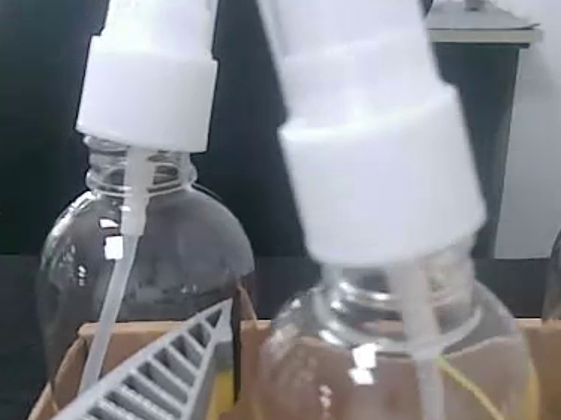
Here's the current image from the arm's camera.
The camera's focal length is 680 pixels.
**Based on this photo, what's the distance between point (x=17, y=242) and point (x=129, y=290)? Report lengths in centimeters.**
approx. 47.2 cm

**What's the distance between point (x=210, y=275) and point (x=74, y=68)? Report lengths in centimeters.**
approx. 38.5 cm

**I'm trying to figure out how much farther back point (x=17, y=242) is than point (x=210, y=275). Any idea? Report lengths in centimeters.**
approx. 43.0 cm

**Find the depth of point (x=534, y=8). Report lengths in centimeters.**
approx. 140.8 cm

**Point (x=129, y=290) is how far from the camera? Report lengths in centimeters.**
approx. 13.4 cm

**Please give distance of point (x=534, y=8) from point (x=20, y=36). Report lengths in centimeters.**
approx. 121.8 cm

